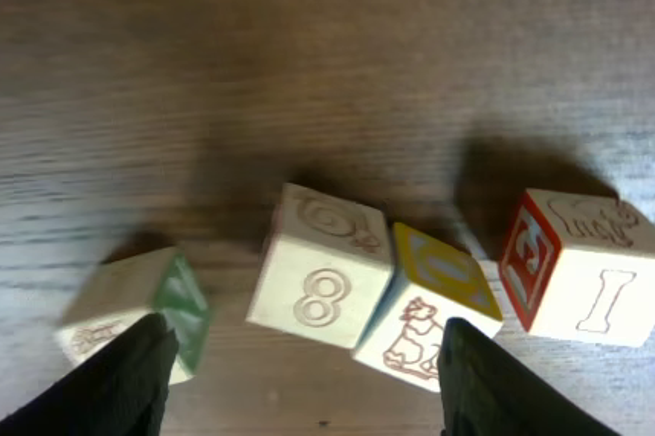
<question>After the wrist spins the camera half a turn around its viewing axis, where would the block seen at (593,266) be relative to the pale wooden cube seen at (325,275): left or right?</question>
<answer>Left.</answer>
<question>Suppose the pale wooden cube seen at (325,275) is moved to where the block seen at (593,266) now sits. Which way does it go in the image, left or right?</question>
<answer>Right.</answer>
